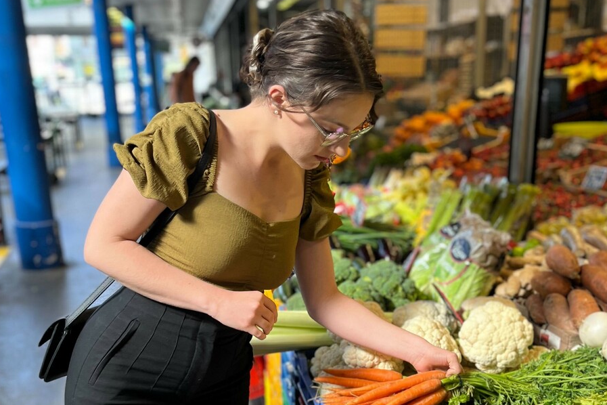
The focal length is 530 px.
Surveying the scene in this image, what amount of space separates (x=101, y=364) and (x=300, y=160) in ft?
2.13

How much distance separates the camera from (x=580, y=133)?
4.86 metres

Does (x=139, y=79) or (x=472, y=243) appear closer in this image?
(x=472, y=243)

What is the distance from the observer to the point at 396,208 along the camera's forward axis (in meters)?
3.75

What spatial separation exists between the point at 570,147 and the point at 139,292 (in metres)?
4.11

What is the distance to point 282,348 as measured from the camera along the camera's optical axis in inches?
73.4

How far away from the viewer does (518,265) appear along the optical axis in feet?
8.43

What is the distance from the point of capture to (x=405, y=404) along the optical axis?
4.78 feet

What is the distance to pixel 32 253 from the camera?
5365mm

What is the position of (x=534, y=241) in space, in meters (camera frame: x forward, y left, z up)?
(2.84, -1.21, -0.21)

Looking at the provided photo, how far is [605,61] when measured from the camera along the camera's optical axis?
5507mm

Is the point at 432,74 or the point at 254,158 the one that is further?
the point at 432,74

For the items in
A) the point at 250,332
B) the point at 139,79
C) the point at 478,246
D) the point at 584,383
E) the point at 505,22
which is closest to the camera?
the point at 250,332

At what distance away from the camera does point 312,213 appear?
1.42m

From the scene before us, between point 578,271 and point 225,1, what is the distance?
1228 cm

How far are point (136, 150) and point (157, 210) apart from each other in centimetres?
14

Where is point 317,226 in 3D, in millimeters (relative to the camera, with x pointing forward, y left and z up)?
(1429, -36, -64)

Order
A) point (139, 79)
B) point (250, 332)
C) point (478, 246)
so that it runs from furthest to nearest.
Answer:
point (139, 79) > point (478, 246) > point (250, 332)

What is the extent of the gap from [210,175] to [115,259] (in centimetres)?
27

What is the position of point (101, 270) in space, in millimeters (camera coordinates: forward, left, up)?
(1171, 448, -151)

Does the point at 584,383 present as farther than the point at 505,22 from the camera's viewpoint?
No

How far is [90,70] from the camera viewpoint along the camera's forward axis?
112ft

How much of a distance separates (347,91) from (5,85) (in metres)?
4.96
